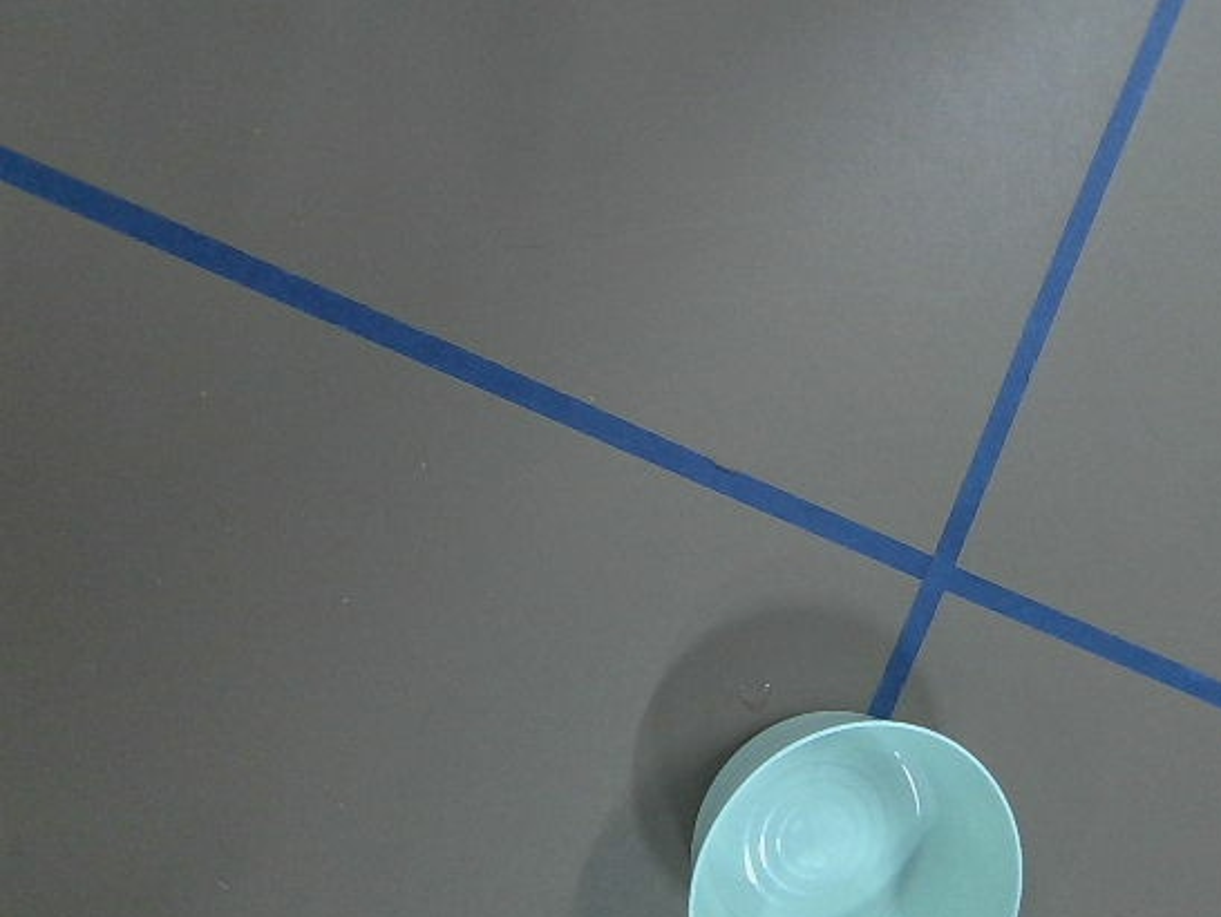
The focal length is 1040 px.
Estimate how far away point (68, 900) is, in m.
0.34
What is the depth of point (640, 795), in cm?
37.7
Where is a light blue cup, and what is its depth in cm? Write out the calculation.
Location: (857, 842)
Edges: (694, 837), (1016, 837)
Size in pixels = 1016 - 694 = 322 px
True size ≈ 11.4 cm
Distance = focal length * true size / size in pixels = 1040 * 11.4 / 322 = 36.8 cm
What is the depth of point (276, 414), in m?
0.34
